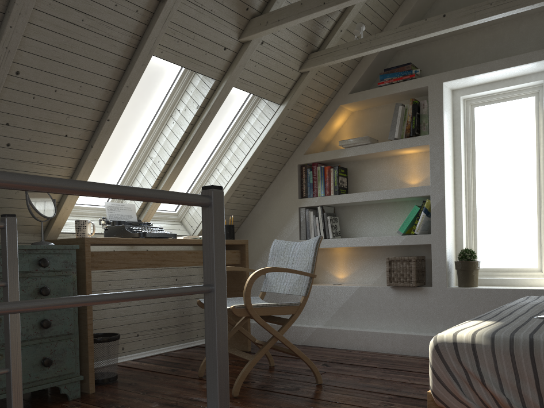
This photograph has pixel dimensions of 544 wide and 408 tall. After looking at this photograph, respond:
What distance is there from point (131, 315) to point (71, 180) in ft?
9.39

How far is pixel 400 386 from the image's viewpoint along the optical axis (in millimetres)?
2496

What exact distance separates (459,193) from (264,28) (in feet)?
5.52

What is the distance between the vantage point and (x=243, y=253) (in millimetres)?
3623

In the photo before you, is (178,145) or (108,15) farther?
(178,145)

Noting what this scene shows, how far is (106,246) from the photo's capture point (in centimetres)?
332

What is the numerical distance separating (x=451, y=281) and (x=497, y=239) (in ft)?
1.45

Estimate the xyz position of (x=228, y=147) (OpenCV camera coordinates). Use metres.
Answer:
(-0.32, -0.41, 3.76)

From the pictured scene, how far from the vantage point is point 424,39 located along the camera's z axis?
3.60 m

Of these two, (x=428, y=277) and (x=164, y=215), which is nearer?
(x=428, y=277)

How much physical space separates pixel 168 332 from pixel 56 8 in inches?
89.8

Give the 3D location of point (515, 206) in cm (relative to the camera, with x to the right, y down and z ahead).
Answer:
(161, 1, 336)

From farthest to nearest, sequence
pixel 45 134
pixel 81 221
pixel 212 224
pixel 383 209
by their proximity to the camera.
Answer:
pixel 383 209
pixel 81 221
pixel 45 134
pixel 212 224

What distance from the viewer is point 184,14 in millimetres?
2593

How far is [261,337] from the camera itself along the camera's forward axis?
13.1 ft

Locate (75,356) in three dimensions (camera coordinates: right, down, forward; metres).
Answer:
(-0.98, 0.75, 2.44)

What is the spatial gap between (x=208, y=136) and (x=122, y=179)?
2.27ft

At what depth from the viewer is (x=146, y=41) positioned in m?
2.51

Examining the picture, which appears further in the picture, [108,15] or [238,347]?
[238,347]

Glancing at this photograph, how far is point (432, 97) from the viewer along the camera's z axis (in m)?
3.39

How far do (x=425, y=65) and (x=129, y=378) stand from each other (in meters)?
2.84

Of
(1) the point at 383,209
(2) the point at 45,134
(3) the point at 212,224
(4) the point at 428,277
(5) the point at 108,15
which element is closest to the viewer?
(3) the point at 212,224

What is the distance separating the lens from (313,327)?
12.2 ft
